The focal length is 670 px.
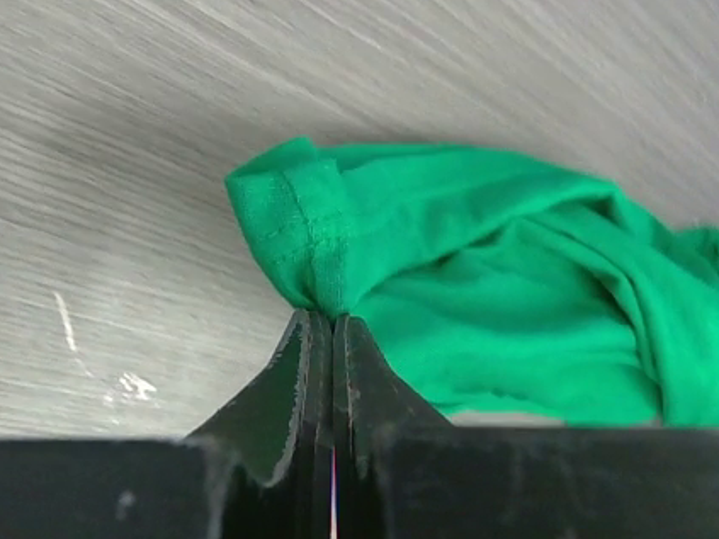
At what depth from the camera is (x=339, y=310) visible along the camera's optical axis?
0.149 m

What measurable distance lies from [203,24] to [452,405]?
0.214m

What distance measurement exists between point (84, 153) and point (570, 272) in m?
0.248

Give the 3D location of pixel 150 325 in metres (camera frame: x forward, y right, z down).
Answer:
(0.269, -0.085, 0.023)

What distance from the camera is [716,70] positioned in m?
0.477

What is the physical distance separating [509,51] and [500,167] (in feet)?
0.228

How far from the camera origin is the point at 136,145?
252mm

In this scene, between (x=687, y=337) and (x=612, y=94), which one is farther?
(x=612, y=94)

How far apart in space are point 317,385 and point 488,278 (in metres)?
0.243

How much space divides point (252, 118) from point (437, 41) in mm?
109

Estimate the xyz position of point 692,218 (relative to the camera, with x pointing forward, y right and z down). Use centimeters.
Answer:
(49.2, 24.4, -3.8)

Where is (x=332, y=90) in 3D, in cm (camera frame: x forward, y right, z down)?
(29.8, -1.2, -8.0)

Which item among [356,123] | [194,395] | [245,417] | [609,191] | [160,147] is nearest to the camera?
[245,417]

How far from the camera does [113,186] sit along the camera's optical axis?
0.819ft

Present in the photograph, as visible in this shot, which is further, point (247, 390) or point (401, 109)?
point (401, 109)

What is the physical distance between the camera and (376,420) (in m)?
0.086

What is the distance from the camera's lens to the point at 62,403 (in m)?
0.254

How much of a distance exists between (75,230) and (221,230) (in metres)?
0.059

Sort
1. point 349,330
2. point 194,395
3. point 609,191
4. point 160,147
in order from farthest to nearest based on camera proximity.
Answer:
point 609,191, point 194,395, point 160,147, point 349,330

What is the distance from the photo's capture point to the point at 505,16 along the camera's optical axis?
13.77 inches

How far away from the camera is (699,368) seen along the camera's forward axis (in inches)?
15.29

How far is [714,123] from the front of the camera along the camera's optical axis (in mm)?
487

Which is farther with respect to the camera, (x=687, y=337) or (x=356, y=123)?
(x=687, y=337)
